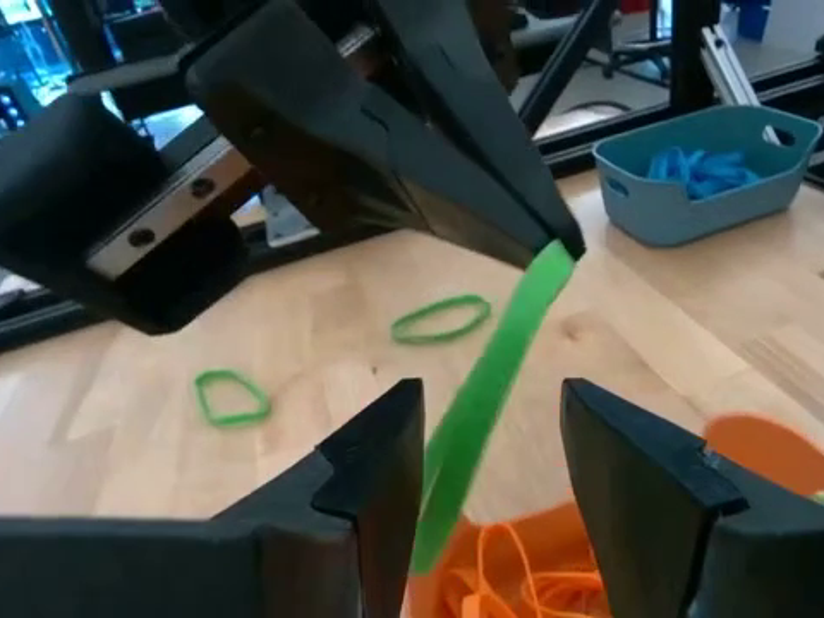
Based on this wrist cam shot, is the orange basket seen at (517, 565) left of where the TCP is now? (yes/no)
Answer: No
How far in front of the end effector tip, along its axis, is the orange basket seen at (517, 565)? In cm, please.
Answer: 6.5 cm
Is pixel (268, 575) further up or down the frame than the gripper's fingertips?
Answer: Down
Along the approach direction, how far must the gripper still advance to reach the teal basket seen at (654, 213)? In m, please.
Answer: 0.308 m
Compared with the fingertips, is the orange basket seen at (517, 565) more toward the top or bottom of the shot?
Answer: Bottom
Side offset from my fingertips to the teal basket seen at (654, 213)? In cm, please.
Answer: Right: 14.0 cm
